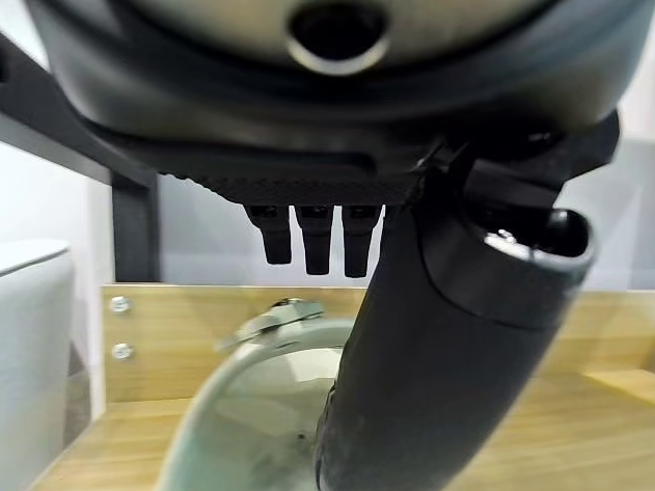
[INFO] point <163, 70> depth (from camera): 4.9 cm
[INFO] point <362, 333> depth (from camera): 7.7 cm
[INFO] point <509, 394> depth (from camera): 6.3 cm
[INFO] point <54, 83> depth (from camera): 14.0 cm
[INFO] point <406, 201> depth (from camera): 6.5 cm
